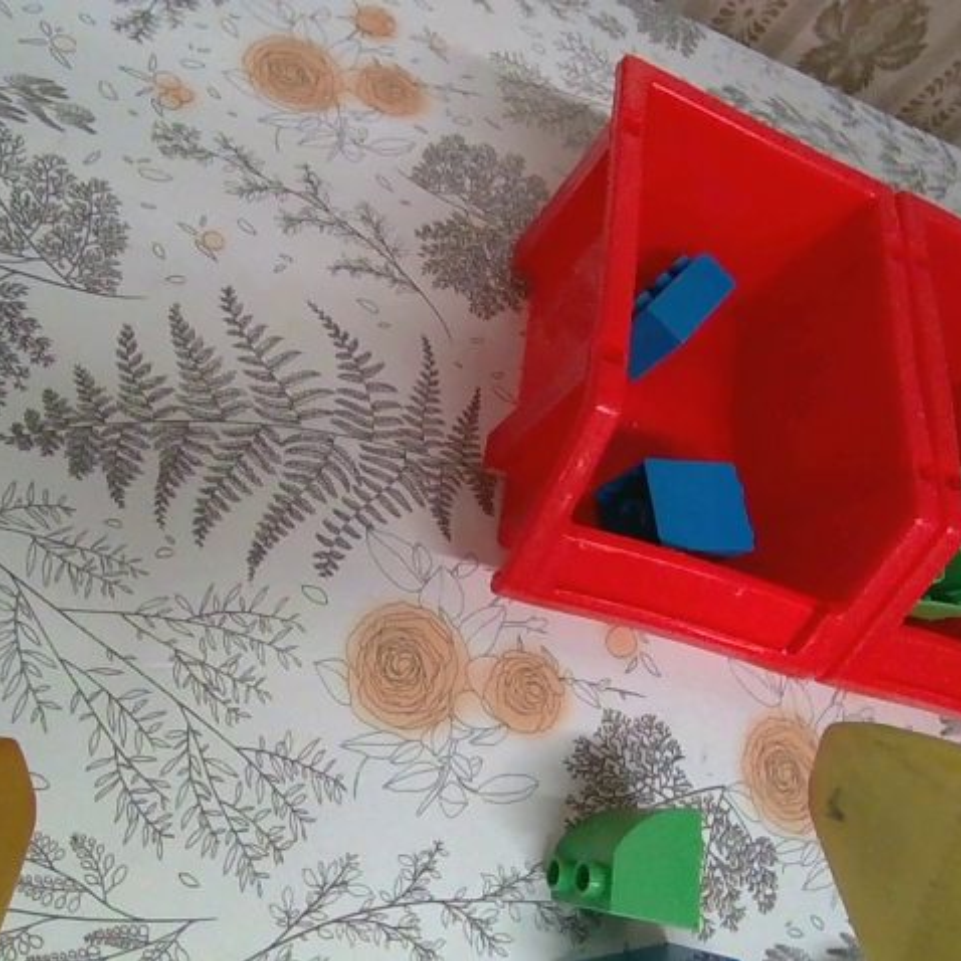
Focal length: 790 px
### Would a small leftward shift of the gripper, as seen by the wrist camera, take it toward or away from the blue lego at (682, 503)?
(1) away from (2) toward
(1) away from

### Suppose I mirror this picture across its horizontal axis. Would the blue lego at (682, 503) then appear on the right or left?
(1) left (2) right
(2) right

### Sweeping upward from the bottom border of the picture, would the green slope-topped block at (624, 863) be reached after the blue lego at (682, 503)?
(1) yes (2) no
(2) no

